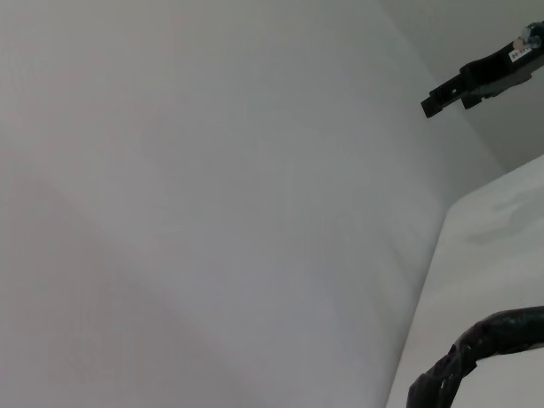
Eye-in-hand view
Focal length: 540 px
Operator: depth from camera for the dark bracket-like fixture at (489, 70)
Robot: Around 47.2 cm.
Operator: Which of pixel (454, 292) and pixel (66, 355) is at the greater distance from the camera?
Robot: Farther: pixel (454, 292)
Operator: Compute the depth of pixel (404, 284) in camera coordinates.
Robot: Looks like 67.2 cm.
